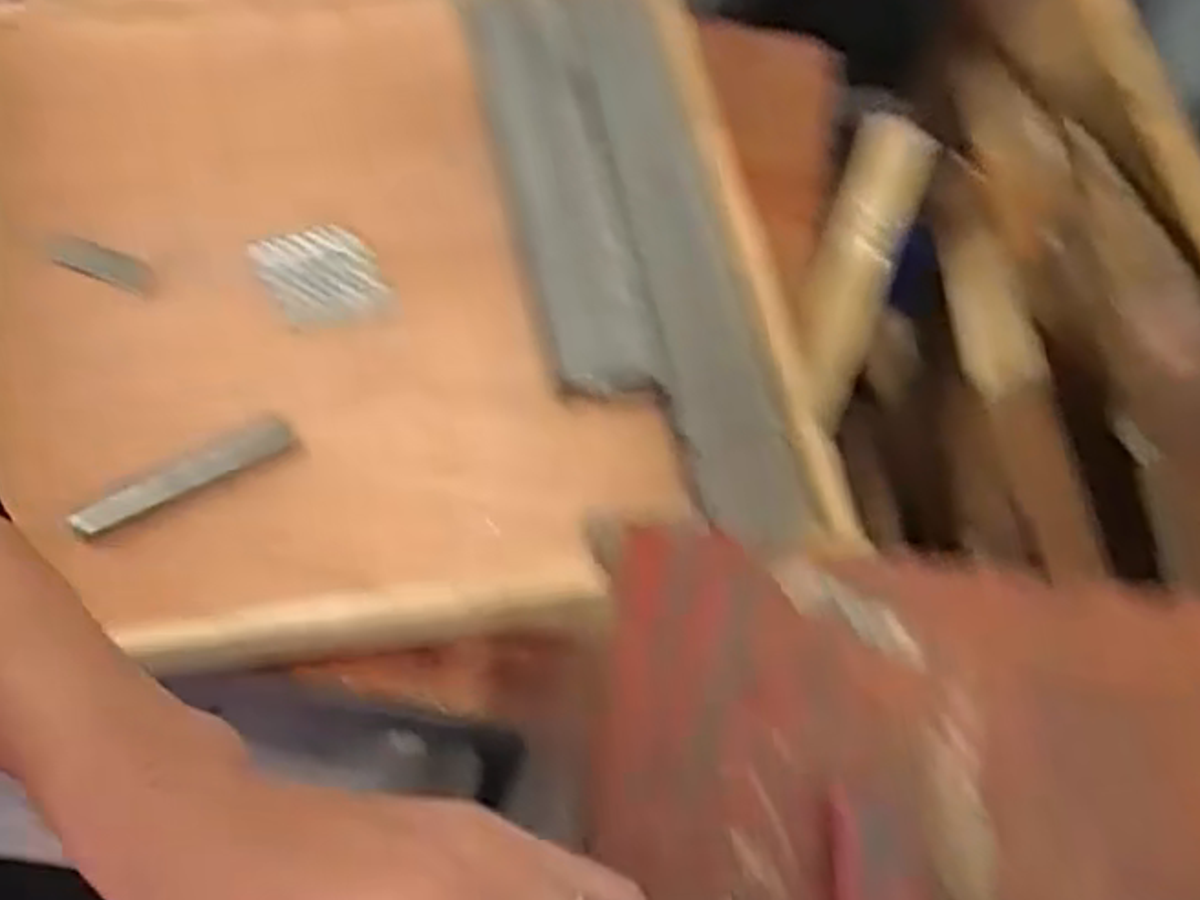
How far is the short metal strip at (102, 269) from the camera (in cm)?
59.5
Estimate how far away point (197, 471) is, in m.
0.53
